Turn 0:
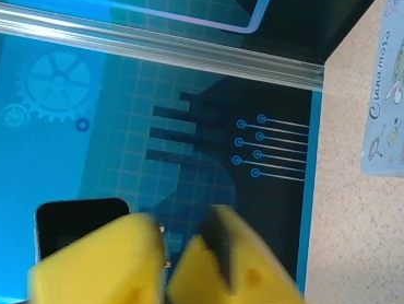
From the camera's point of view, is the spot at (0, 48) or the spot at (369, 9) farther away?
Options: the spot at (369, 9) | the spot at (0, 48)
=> the spot at (0, 48)
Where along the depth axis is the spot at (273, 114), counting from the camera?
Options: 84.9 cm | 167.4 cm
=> 84.9 cm
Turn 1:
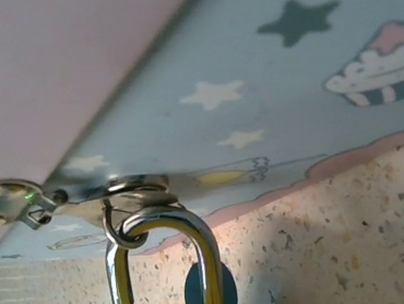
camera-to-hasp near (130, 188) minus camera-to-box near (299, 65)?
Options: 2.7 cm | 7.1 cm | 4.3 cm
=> 2.7 cm
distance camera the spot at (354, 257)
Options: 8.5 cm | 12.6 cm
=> 8.5 cm
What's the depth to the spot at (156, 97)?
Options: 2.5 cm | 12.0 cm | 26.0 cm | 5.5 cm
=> 5.5 cm
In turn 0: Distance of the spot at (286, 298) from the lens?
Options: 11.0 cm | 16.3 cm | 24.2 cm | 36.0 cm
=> 11.0 cm
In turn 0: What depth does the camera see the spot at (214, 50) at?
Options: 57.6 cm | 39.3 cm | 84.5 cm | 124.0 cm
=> 84.5 cm
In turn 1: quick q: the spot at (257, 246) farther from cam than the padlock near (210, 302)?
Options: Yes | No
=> Yes
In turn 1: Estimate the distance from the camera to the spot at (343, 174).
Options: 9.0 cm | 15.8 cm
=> 9.0 cm
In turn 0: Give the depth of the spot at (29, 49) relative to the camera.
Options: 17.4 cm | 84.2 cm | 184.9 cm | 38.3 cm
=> 84.2 cm
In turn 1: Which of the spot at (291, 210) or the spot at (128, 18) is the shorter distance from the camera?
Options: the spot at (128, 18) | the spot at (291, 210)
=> the spot at (128, 18)
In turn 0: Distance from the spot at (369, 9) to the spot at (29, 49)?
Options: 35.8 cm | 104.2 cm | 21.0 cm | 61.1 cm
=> 61.1 cm
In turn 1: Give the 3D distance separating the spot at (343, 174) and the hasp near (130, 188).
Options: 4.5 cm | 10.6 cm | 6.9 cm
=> 4.5 cm
